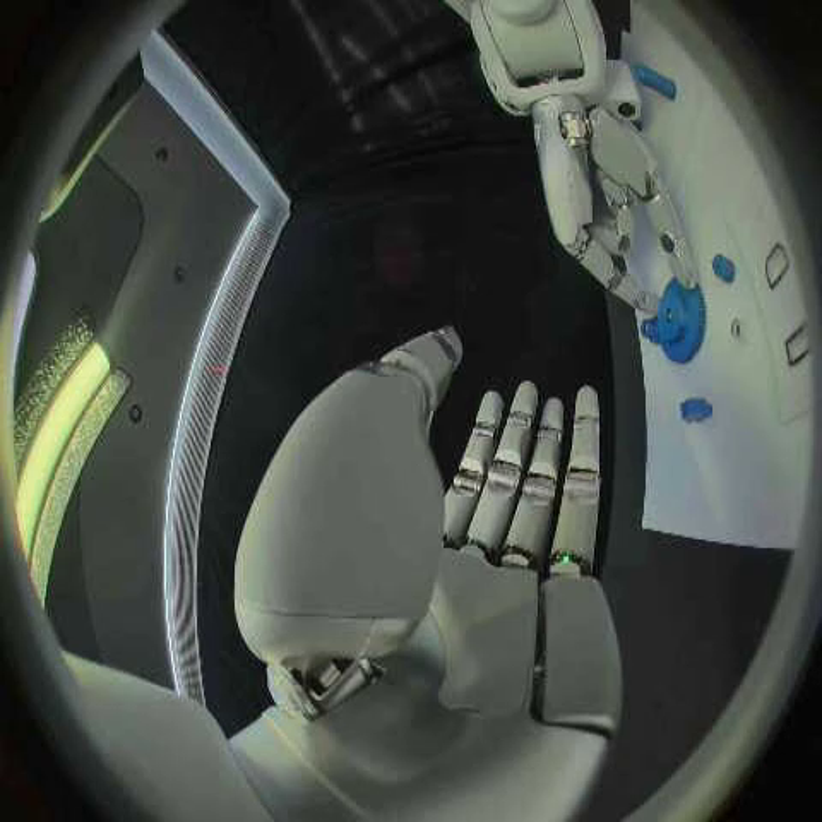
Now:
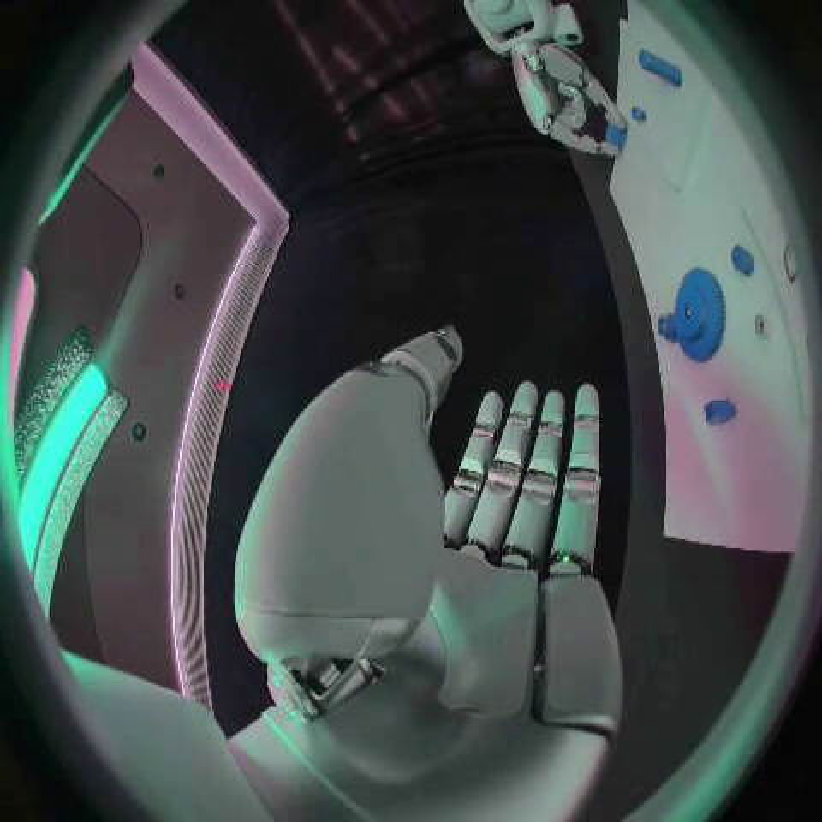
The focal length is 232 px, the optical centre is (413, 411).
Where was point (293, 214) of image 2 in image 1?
[294, 201]
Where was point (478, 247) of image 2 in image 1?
[477, 244]
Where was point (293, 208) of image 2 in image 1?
[295, 194]
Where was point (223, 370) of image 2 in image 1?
[221, 354]
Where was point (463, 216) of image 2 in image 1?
[463, 213]
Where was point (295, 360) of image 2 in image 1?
[293, 347]
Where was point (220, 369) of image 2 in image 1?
[217, 352]
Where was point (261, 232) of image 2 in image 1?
[261, 217]
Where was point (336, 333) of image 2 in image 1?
[334, 321]
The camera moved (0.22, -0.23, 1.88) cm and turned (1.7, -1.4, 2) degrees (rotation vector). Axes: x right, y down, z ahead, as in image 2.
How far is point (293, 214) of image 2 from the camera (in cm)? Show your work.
In image 1: (294, 201)
Lens distortion: too large to triangulate
Depth by eye ≈ 150.2 cm
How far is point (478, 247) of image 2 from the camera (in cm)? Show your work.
In image 1: (477, 244)
Lens distortion: too large to triangulate
Depth by eye ≈ 74.1 cm
